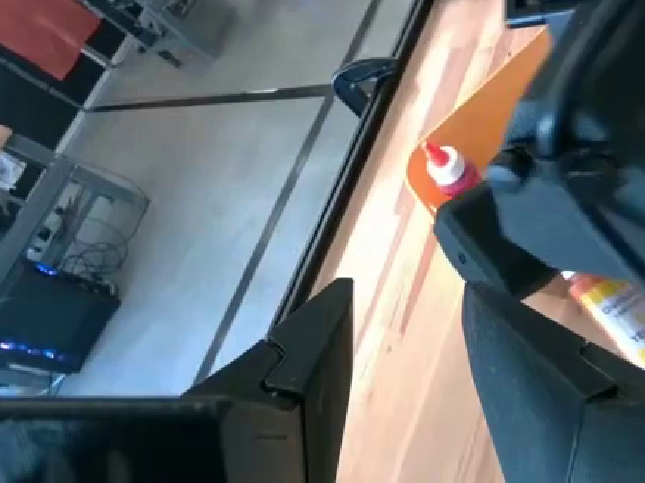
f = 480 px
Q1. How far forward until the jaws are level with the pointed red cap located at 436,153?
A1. 0.271 m or so.

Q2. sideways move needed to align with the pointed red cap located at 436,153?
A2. It comes to 0.038 m right.

